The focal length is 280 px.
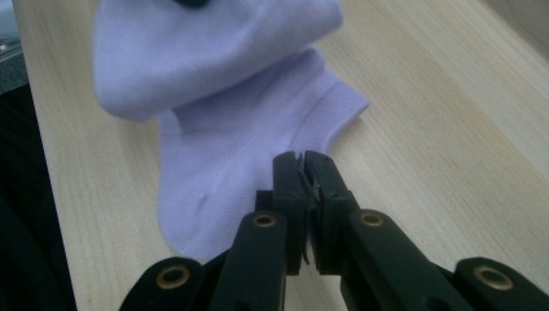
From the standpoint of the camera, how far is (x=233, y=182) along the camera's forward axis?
10.7 centimetres

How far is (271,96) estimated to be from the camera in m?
0.12

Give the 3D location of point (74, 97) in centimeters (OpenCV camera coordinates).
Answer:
(-10.6, -3.1, 14.8)

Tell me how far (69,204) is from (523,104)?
213mm

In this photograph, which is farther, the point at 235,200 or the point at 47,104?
the point at 47,104

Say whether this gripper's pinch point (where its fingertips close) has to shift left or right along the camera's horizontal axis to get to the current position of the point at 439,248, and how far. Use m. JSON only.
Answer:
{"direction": "right", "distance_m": 0.057}

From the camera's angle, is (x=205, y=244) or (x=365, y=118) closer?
(x=205, y=244)

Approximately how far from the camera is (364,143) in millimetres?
128

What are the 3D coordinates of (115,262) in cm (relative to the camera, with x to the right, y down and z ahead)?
(-6.7, 4.5, 11.9)

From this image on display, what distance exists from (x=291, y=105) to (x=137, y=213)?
8.3 centimetres

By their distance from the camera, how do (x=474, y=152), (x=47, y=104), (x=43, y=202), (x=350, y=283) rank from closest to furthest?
(x=350, y=283) < (x=474, y=152) < (x=47, y=104) < (x=43, y=202)

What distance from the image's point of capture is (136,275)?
11.6 centimetres

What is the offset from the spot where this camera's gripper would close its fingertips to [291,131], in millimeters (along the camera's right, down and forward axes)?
(-2, -18, 1)

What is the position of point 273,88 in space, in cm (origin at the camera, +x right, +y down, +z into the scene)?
(0.0, -2.8, 11.6)

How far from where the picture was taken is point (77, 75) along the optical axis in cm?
15.3

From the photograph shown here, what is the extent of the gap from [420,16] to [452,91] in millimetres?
47

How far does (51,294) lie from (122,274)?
13.7cm

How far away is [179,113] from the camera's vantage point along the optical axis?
0.12m

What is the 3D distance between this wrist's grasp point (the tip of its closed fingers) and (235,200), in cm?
2.6

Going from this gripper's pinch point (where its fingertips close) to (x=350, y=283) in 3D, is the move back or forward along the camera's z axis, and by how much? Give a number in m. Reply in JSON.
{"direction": "back", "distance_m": 0.045}

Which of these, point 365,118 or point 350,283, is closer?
point 350,283

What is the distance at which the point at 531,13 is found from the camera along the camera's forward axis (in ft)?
0.47

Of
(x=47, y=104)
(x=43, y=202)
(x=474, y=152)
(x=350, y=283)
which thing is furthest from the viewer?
(x=43, y=202)

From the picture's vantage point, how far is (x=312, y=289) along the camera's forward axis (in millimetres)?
103

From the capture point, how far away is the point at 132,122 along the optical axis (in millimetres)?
140

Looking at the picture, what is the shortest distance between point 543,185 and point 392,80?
2.95 inches

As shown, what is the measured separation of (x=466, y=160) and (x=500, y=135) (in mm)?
20
